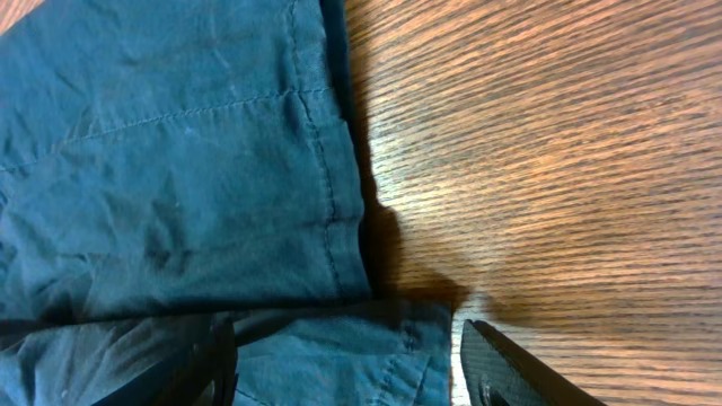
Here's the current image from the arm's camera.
the denim seen at <182, 203> sideways distance from gripper: 6.9 cm left
the denim seen at <182, 203> forward offset from fingertips along the approach axis: 5.8 cm
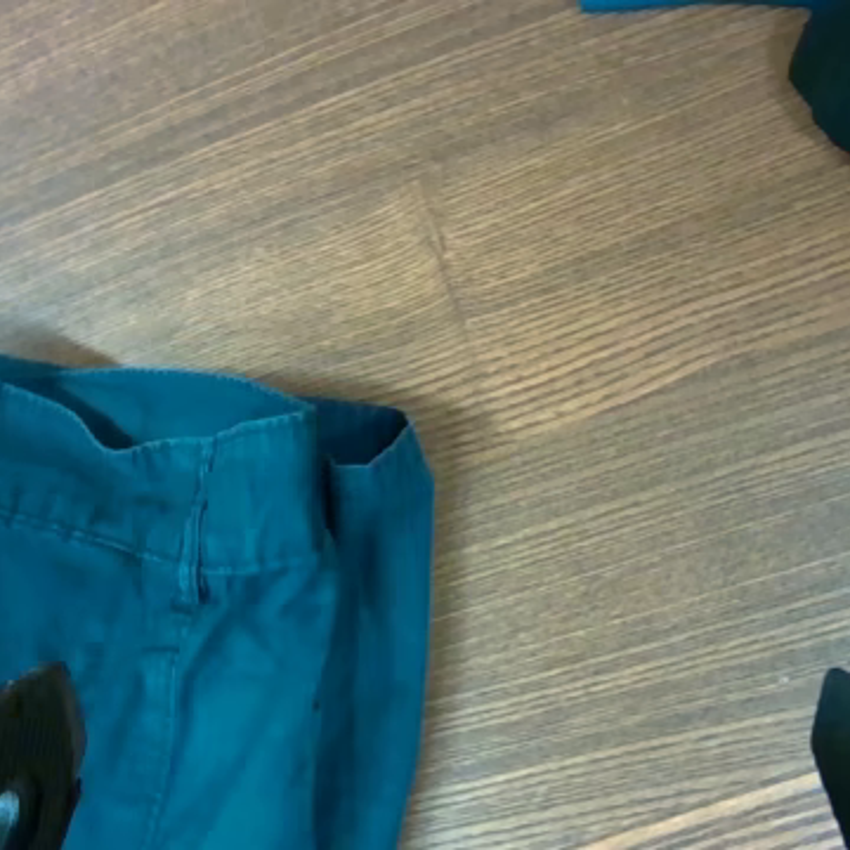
the waistband seen at <185, 468> sideways distance from gripper: 9.5 cm left
the waistband seen at <185, 468> forward offset from fingertips along the approach axis: 15.5 cm
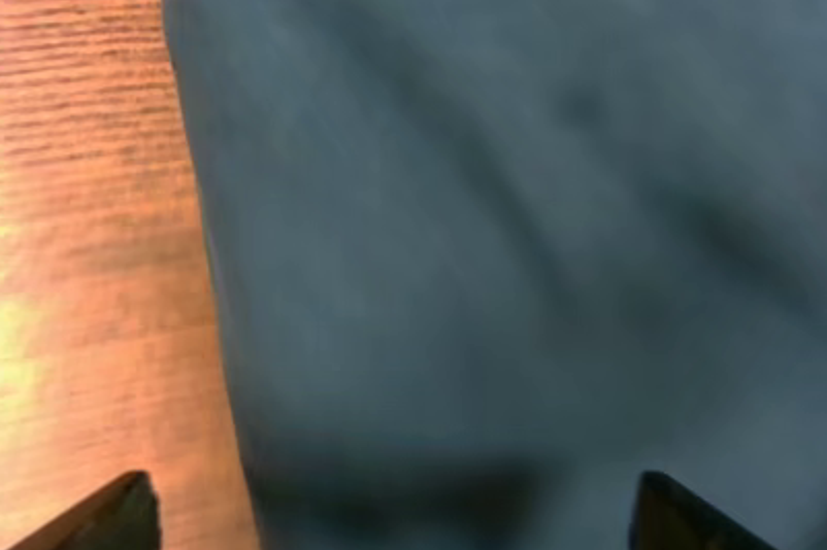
the denim seen at <621, 141> sideways distance from gripper: 4.9 cm right
the denim seen at <621, 141> forward offset from fingertips along the approach axis: 7.4 cm
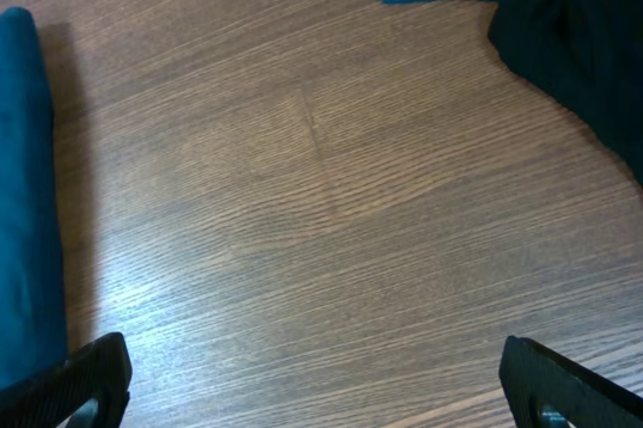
the blue fabric seen at <5, 289> sideways distance from gripper: 20.4 cm left
the blue fabric seen at <5, 289> forward offset from fingertips along the approach axis: 12.9 cm
